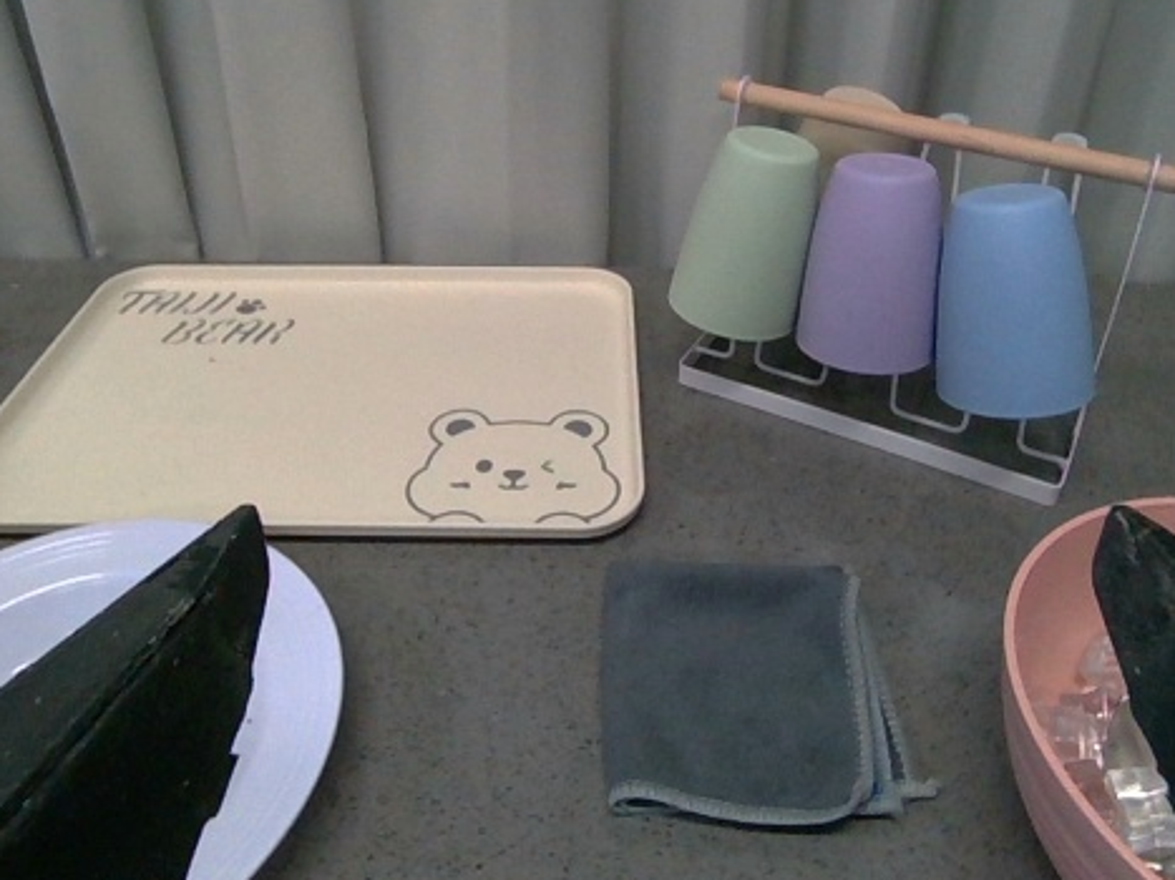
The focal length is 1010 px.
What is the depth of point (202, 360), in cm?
66.8
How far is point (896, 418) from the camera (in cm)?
59.9
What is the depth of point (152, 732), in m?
0.078
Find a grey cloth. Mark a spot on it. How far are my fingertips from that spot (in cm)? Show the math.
Where the fingertips would meet: pixel (659, 531), depth ≈ 10.0 cm
Grey cloth: pixel (748, 715), depth ≈ 42.0 cm
Ahead = object depth - fingertip depth = 42.0 - 10.0 = 32.0 cm
Right of the fingertips ≈ 6.3 cm
Down from the fingertips ≈ 15.0 cm
Distance = √(ahead² + right² + down²) = √(32.0² + 6.3² + 15.0²) = 35.9 cm
